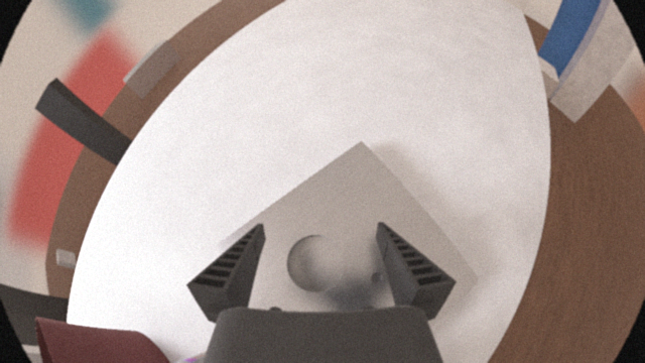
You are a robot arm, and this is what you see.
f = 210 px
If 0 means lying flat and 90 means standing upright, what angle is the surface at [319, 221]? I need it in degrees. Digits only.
0
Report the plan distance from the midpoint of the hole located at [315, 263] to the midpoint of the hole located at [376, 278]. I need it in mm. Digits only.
51
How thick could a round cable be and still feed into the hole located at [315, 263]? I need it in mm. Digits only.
49
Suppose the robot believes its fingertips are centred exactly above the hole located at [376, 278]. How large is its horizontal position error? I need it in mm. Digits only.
51
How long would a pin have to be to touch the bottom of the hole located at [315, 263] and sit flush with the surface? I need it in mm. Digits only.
9
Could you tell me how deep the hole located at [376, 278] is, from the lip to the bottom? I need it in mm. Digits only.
3
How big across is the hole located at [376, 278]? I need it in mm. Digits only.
9
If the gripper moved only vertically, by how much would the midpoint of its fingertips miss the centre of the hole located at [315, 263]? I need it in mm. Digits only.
23
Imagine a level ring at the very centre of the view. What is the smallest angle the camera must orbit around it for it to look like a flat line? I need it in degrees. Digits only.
66
